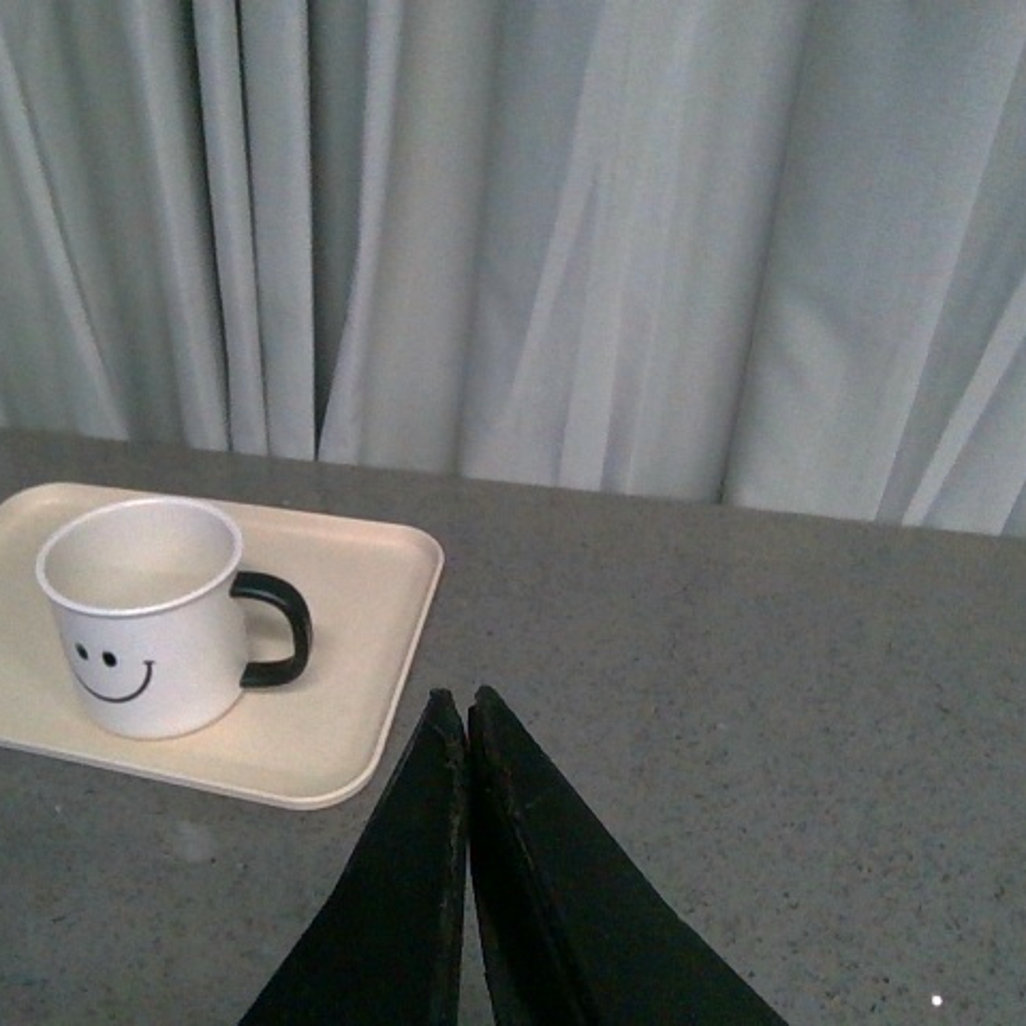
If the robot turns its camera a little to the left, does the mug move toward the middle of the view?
yes
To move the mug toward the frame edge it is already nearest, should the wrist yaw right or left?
right
